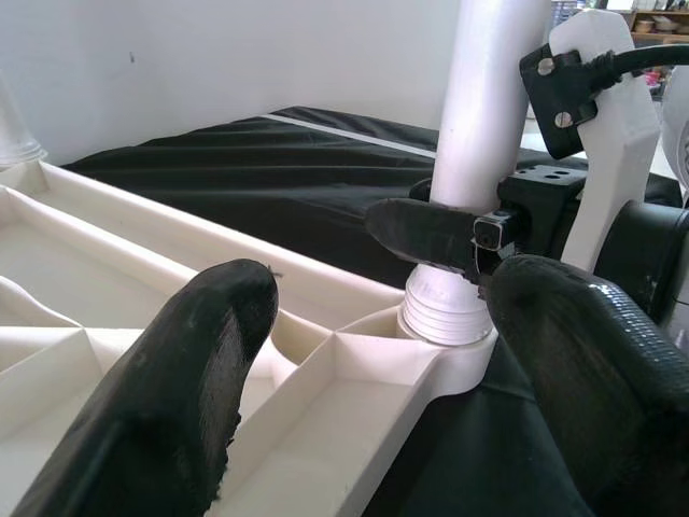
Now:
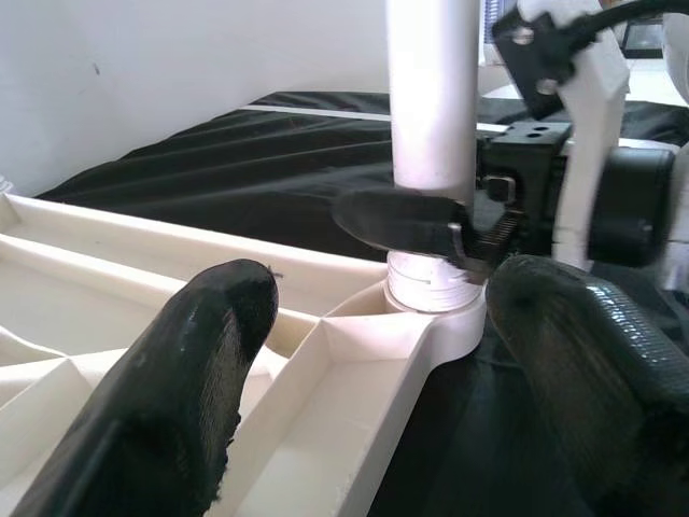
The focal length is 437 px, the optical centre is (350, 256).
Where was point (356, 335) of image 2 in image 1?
[365, 354]
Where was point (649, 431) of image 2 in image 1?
on the gripper
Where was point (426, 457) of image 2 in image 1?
[417, 481]
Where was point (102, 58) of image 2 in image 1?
[141, 44]
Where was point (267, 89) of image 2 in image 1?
[288, 102]
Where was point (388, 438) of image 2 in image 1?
[385, 457]
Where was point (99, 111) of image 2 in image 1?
[127, 93]
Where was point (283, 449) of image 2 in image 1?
[284, 453]
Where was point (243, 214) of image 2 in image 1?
[259, 219]
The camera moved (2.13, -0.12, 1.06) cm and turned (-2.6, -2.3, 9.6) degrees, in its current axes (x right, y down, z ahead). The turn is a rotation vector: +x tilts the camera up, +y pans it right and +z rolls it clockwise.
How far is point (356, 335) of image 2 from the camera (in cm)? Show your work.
Same point in image 1: (365, 354)
Lens distortion: small
Corrected for the turn = (365, 354) rotated by (2.6, 2.3, -9.6) degrees = (397, 328)
Shift in x = 397 − 356 = 41 px
Pixels from centre = 397 − 350 = 47 px
Depth = (focal length × move right − pixels from centre × move ahead) ÷ shift = (437 × 2.13 − 47 × 1.06) ÷ 41 = (930.81 − 49.82) ÷ 41 = 880.99 ÷ 41 = 21.5 cm
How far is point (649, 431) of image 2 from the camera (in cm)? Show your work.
Same point in image 1: it moves with the camera, so can't triangulate
Depth by eye ≈ 5.6 cm
